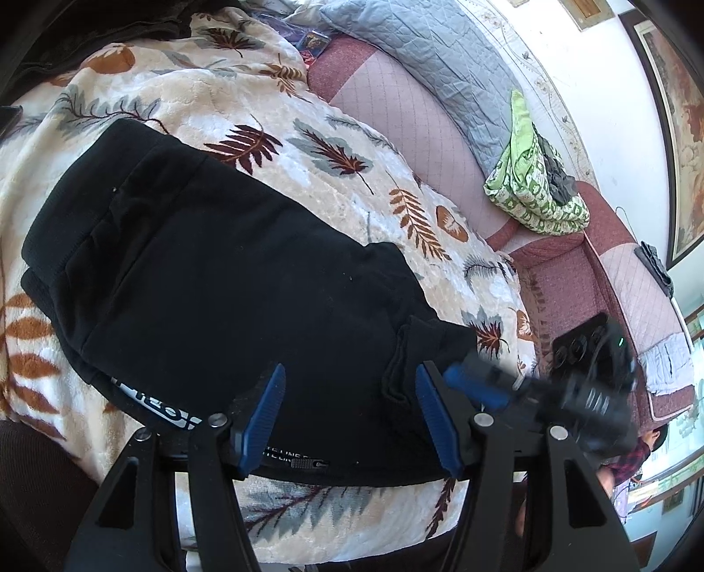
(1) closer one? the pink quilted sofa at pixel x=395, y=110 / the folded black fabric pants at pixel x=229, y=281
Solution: The folded black fabric pants
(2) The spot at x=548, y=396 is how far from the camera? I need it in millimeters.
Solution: 114 millimeters
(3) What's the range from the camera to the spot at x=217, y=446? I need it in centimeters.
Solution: 6.0 centimeters
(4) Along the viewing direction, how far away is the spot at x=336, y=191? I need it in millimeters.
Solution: 311 millimeters
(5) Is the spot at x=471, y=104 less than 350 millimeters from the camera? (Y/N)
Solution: N
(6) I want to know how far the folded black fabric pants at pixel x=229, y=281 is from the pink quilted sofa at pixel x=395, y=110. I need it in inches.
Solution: 23.2 inches
